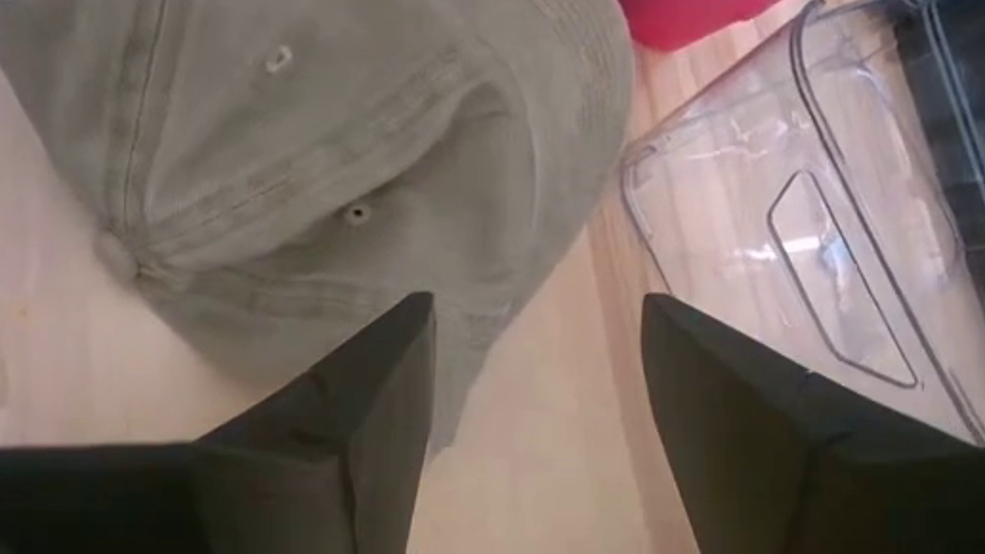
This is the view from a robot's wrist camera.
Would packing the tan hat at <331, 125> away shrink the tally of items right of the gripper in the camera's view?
no

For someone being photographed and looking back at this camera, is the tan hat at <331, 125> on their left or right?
right

